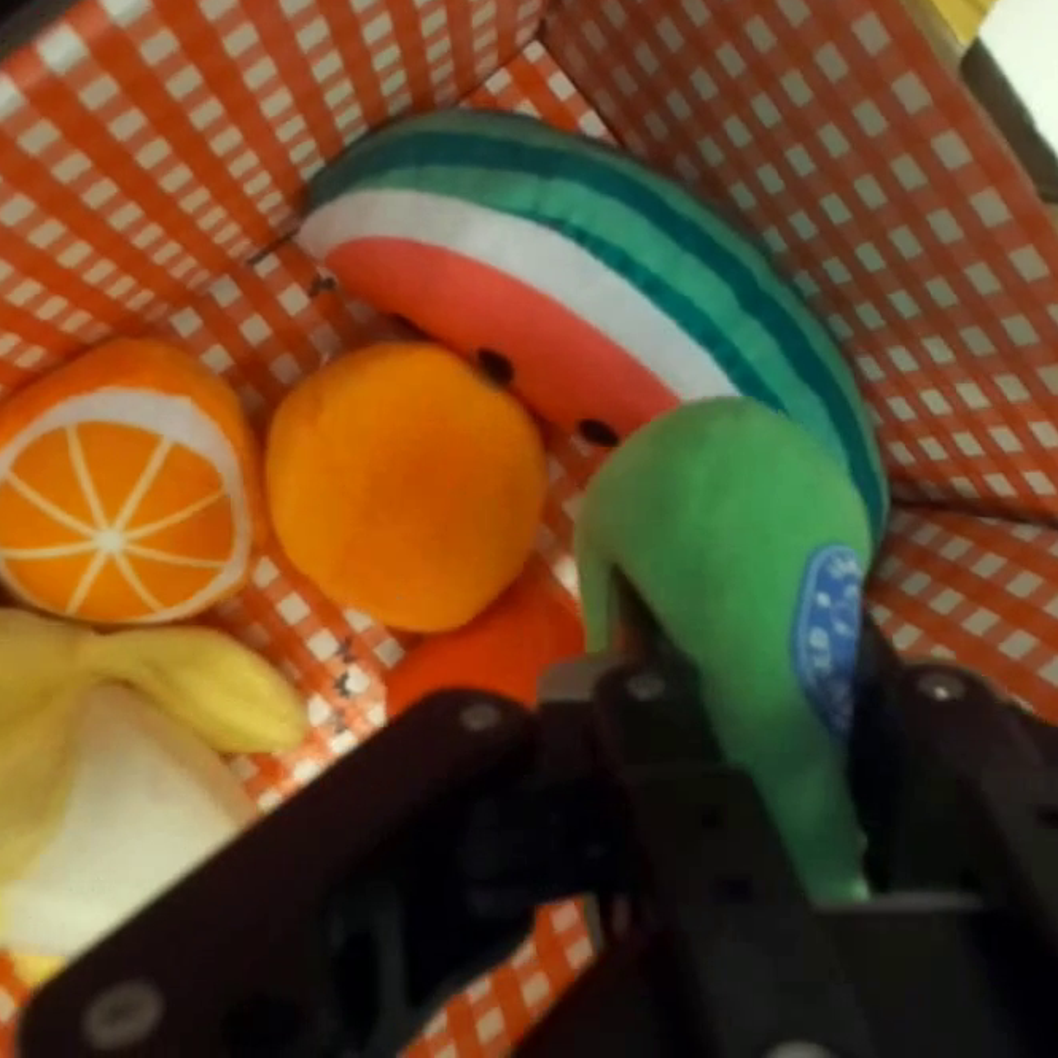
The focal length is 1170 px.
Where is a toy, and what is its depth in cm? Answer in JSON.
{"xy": [729, 511], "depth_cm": 15.0}
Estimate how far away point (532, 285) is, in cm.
20.0
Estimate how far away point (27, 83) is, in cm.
15.3
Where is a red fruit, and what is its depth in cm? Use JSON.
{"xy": [500, 653], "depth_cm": 22.4}
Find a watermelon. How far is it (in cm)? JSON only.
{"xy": [578, 261], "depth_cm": 19.7}
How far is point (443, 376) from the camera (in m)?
0.211
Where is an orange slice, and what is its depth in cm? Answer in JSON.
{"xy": [108, 511], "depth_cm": 20.9}
